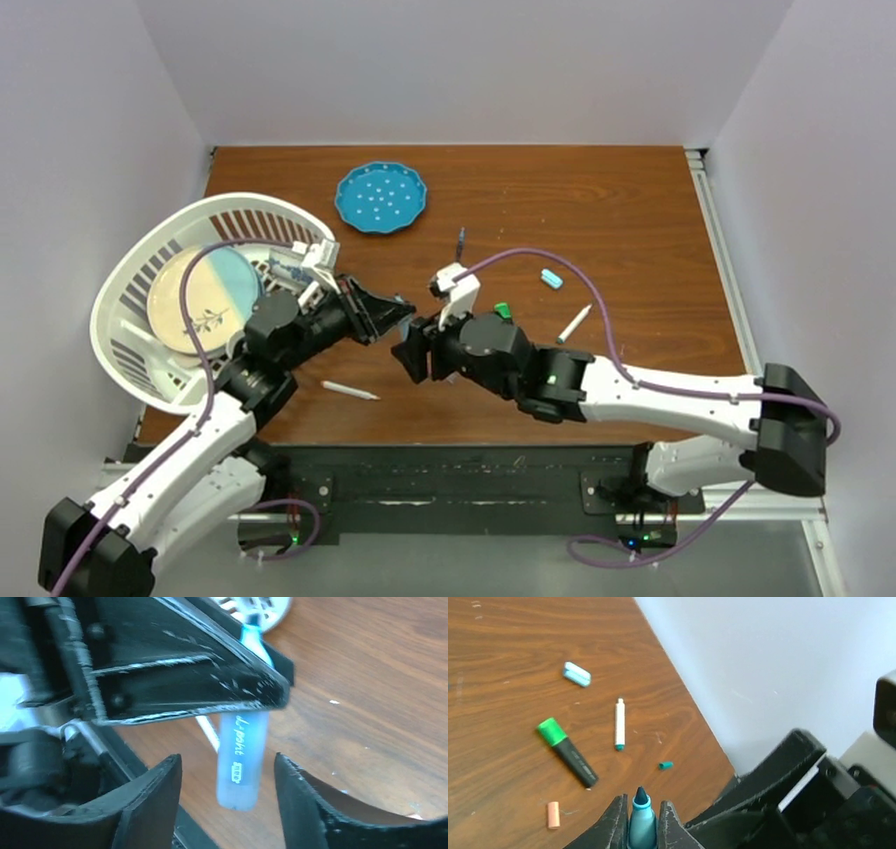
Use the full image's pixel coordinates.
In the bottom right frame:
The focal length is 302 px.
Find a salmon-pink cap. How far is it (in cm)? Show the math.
Location: (553, 814)
Endpoints: (553, 802), (553, 829)
Size in the image = 829 − 802 = 27 px
Actual size ≈ 3.2 cm
Depth = focal length × actual size / size in the image = 302 × 3.2 / 27 = 35.8 cm
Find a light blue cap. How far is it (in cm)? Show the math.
Location: (576, 674)
Endpoints: (564, 667), (590, 682)
Size in the image = √((590 − 564)² + (682 − 667)²) = 30 px
Actual size ≈ 4.6 cm
Depth = focal length × actual size / size in the image = 302 × 4.6 / 30 = 46.3 cm
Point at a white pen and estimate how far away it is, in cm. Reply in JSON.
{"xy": [619, 723], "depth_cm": 50.7}
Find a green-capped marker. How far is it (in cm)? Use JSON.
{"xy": [567, 750], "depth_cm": 39.5}
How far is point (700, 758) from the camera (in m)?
0.676
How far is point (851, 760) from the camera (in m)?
0.169
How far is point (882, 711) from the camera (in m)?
0.147
